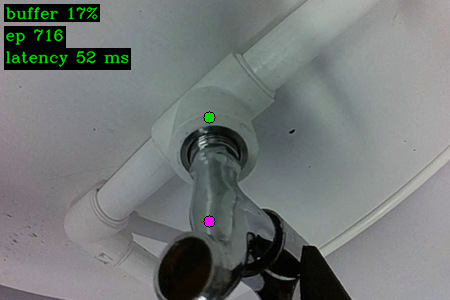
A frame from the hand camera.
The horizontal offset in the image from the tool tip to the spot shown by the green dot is 2.2 cm to the left.
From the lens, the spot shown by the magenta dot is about 8.1 cm away.
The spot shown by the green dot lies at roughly 11.6 cm from the camera.
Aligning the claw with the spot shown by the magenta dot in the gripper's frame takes 1.7 cm to the left and 2.2 cm up.
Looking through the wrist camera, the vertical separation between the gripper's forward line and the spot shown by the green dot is 3.3 cm up.
